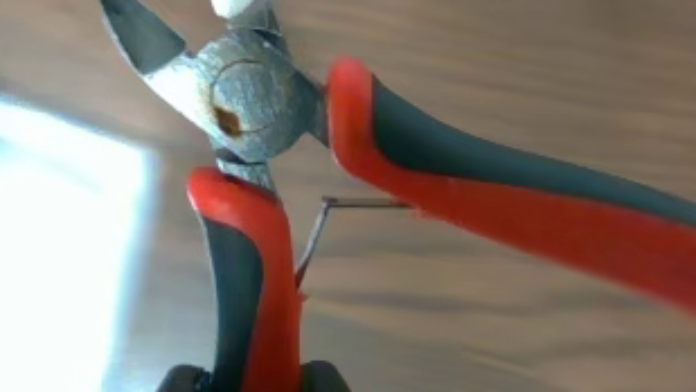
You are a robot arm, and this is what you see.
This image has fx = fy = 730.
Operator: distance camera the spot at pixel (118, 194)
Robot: approximately 31.0 centimeters
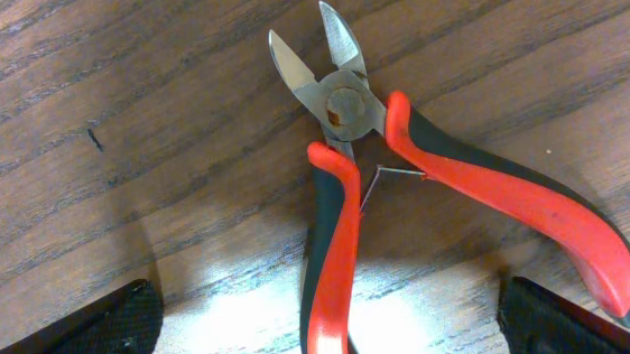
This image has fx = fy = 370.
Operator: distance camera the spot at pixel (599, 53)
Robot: approximately 8.1 centimeters
